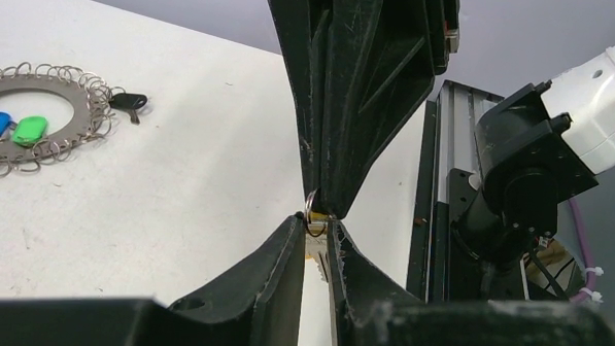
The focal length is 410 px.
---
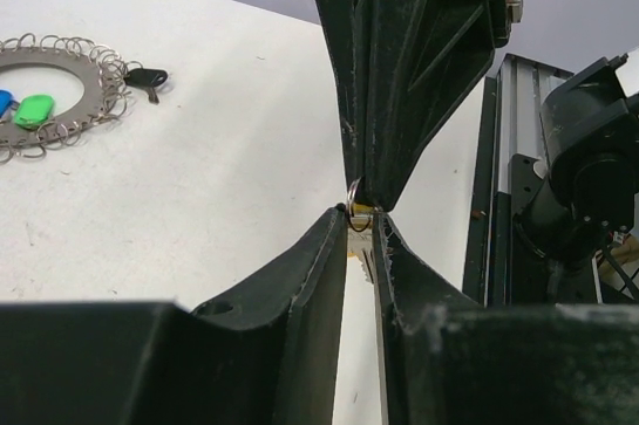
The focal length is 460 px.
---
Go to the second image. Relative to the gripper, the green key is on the left.
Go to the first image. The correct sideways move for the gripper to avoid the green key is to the right.
